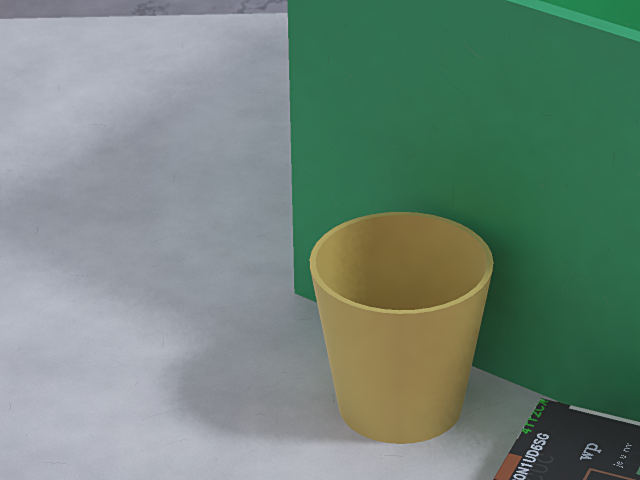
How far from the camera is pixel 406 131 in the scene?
3.854ft

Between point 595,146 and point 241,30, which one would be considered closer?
point 595,146

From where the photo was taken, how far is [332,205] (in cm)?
123.2

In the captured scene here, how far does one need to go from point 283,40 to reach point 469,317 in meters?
0.444

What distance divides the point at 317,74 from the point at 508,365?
18.1cm

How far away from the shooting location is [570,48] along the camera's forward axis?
3.564 feet

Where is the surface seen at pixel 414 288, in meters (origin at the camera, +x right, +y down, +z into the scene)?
(0.049, 0.025, 1.199)

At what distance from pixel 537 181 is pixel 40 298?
30.5 cm

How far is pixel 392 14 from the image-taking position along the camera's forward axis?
3.754 ft

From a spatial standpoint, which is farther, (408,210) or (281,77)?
(281,77)

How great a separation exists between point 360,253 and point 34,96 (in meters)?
0.363

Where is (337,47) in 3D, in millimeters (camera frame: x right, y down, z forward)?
(9, -98, 1177)

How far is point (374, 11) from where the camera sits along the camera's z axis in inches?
45.30

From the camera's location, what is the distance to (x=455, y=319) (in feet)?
3.684

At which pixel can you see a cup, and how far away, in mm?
(401, 351), 1126 mm

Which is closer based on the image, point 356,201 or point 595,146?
point 595,146

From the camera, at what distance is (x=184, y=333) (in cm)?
125.3

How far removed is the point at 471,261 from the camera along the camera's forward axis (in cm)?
116.9
